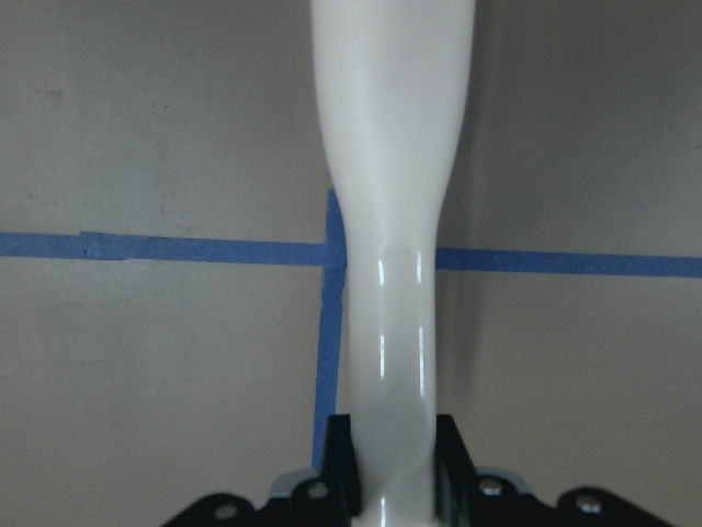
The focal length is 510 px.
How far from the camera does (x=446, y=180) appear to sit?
0.137 metres

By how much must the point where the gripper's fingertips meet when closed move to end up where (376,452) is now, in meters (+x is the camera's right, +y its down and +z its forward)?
(-0.006, -0.009, -0.026)

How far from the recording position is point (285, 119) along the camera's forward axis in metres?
0.196

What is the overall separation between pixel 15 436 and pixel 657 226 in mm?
303

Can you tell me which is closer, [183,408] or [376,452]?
[376,452]

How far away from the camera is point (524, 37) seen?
0.649 ft

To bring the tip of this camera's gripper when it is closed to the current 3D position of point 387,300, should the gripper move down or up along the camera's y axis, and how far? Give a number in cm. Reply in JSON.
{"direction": "up", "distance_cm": 5.0}

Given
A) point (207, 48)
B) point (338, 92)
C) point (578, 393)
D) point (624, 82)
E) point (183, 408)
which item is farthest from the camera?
point (578, 393)

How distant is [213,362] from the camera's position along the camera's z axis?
0.224 metres

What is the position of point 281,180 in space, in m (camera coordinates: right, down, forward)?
(-0.031, -0.032, 0.203)

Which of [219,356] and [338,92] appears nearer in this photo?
[338,92]

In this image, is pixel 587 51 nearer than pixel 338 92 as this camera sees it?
No

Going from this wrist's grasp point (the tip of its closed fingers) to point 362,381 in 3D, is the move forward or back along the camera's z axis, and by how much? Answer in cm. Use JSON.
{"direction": "back", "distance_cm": 2.3}

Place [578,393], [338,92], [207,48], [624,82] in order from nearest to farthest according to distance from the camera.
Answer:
[338,92] < [207,48] < [624,82] < [578,393]

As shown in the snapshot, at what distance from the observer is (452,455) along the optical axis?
13.1 centimetres

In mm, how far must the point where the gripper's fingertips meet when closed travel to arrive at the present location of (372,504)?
27

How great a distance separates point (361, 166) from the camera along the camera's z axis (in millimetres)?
129

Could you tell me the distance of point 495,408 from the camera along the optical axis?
0.818ft

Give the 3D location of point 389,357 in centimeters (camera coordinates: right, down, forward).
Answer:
(0.9, 2.6, 13.3)

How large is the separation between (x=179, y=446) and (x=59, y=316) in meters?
0.079

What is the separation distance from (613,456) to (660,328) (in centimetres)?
7.4

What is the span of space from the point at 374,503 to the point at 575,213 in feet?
0.502

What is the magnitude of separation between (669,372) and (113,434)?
0.270 metres

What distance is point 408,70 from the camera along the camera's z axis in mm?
122

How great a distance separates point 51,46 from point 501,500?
0.663 feet

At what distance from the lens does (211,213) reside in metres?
0.204

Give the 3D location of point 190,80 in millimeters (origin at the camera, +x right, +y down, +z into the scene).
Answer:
(-62, -67, 188)
